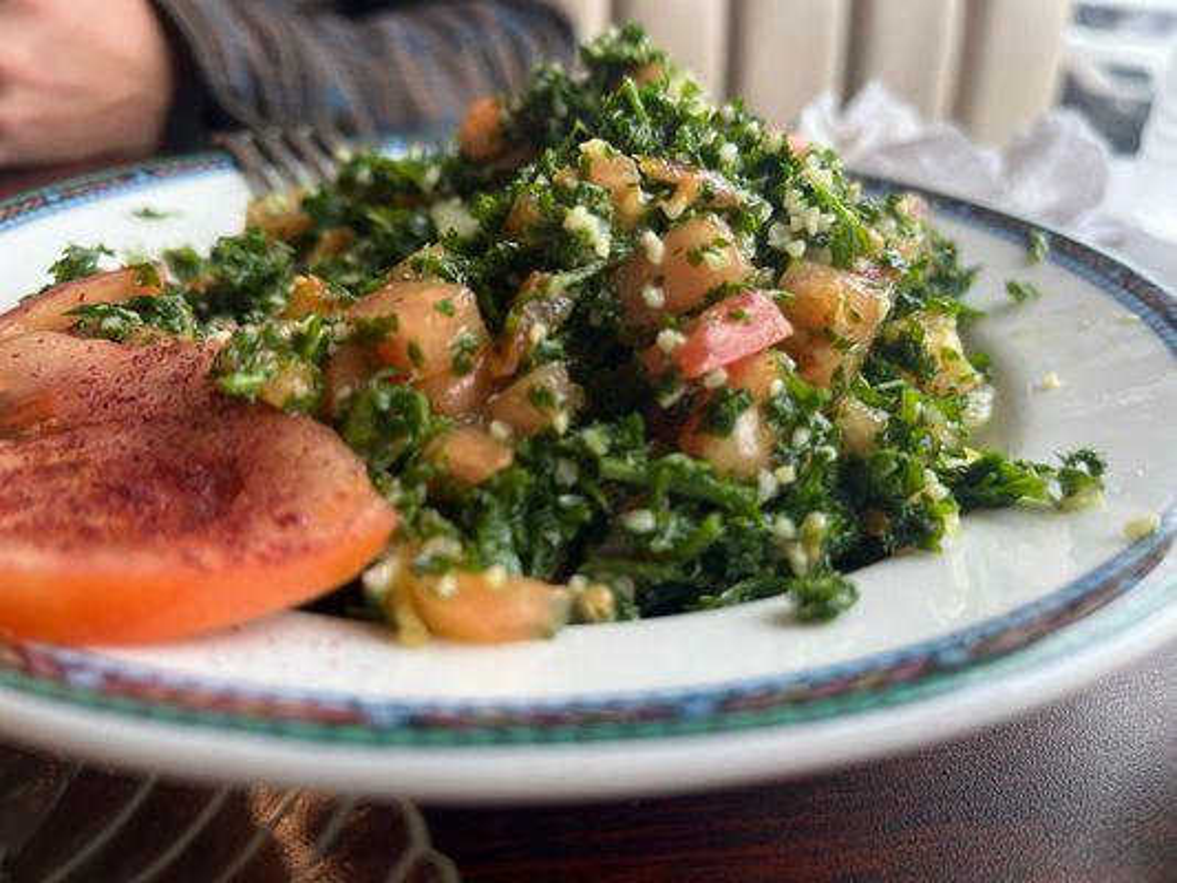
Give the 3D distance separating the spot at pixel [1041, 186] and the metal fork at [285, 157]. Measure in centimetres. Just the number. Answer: 18.0
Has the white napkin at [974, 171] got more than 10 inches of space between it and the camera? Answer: Yes
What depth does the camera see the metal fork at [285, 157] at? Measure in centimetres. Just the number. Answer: 43.3
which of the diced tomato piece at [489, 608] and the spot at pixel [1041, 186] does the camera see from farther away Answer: spot at pixel [1041, 186]
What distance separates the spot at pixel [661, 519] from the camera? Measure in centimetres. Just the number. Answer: 29.2
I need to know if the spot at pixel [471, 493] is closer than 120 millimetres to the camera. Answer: No
